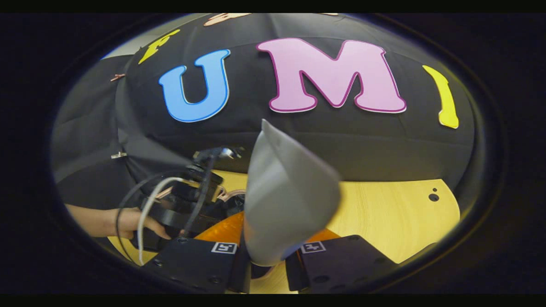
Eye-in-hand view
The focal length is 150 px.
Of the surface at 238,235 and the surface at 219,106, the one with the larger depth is the surface at 219,106.
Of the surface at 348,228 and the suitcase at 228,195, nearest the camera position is the surface at 348,228.
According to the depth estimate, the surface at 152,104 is 409 mm from the camera.
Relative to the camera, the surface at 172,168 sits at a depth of 552 mm.
